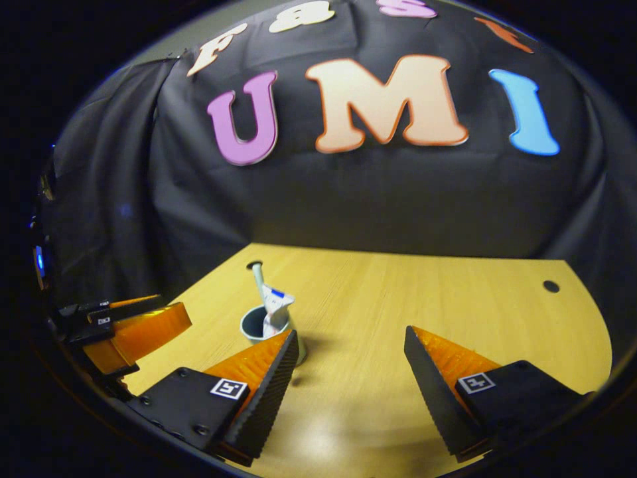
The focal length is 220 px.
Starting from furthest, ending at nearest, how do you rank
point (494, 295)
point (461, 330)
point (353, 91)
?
point (353, 91) > point (494, 295) > point (461, 330)

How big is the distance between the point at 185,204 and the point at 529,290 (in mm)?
981

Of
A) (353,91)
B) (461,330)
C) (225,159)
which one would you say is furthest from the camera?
(225,159)

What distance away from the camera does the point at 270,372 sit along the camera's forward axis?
87 millimetres

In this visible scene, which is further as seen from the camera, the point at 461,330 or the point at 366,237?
the point at 366,237

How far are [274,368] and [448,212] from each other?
521 millimetres

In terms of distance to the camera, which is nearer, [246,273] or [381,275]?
[381,275]

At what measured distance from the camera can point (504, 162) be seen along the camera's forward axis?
33.5cm

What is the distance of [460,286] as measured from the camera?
400 mm

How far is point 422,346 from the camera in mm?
102

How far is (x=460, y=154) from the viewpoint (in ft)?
1.245

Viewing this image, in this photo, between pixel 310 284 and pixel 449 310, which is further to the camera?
pixel 310 284

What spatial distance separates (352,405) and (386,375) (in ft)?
0.249

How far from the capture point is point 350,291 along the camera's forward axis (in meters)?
0.472

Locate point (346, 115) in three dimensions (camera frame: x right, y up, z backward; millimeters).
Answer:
(54, 338, -433)

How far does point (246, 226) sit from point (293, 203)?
17.0 cm

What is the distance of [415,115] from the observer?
0.380 meters

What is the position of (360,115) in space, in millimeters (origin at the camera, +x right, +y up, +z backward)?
(88, 335, -423)

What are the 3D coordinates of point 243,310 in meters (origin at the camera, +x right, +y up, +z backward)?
(-0.186, -0.190, -0.464)

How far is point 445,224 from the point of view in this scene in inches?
18.40

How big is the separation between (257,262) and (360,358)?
19.58 inches

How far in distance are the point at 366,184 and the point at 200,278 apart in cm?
68.8

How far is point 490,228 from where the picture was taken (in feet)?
1.376
